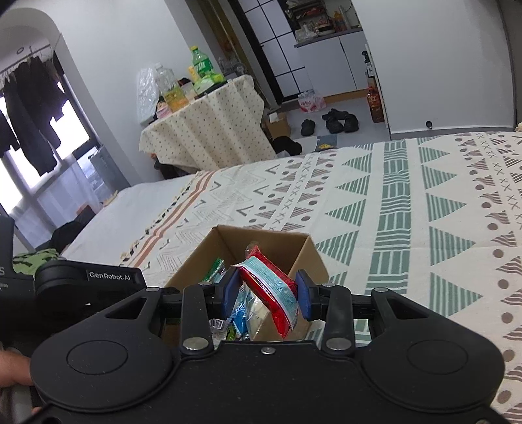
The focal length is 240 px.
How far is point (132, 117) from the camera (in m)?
1.471
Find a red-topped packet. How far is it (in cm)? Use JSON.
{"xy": [269, 283], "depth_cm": 12.0}
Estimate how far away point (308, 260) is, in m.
0.241
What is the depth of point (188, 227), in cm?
58.7
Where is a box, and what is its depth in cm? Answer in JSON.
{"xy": [278, 128], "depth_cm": 198.0}
